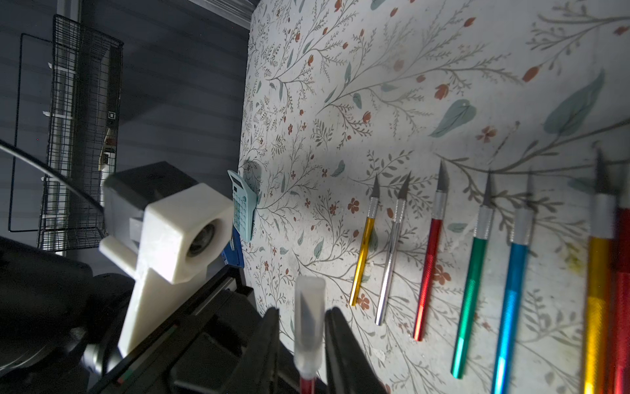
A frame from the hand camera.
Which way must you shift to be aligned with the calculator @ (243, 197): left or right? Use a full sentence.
To reach the calculator @ (243, 197), the hand has to go left.
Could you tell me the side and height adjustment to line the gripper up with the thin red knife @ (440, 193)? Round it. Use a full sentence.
Aligning the claw with the thin red knife @ (440, 193) in the end effector's frame takes 0.10 m right and 0.01 m up.
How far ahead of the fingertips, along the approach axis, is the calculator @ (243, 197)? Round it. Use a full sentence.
The approach depth from the fingertips to the calculator @ (243, 197) is about 0.37 m.
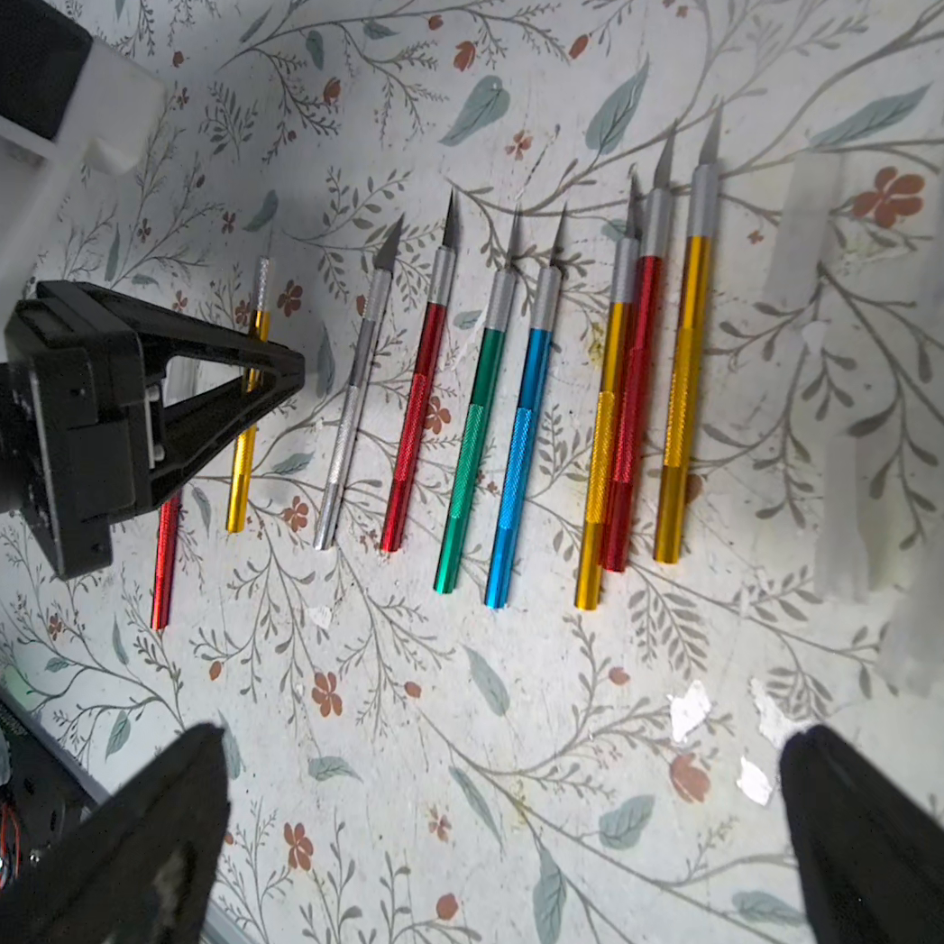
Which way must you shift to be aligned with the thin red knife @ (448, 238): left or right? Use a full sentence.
To reach the thin red knife @ (448, 238), the hand has to go left.
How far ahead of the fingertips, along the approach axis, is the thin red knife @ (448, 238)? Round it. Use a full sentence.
The approach depth from the fingertips to the thin red knife @ (448, 238) is about 0.18 m.
